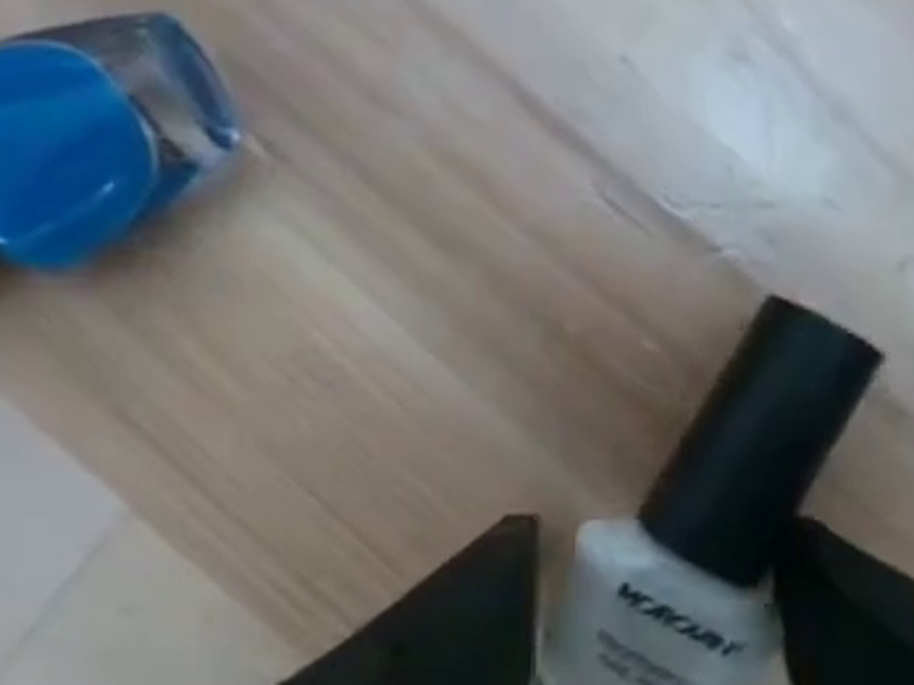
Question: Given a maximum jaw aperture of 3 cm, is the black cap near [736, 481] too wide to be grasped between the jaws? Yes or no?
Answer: No

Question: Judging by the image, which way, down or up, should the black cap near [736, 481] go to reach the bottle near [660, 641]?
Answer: Down

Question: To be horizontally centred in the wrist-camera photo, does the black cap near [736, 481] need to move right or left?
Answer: Left

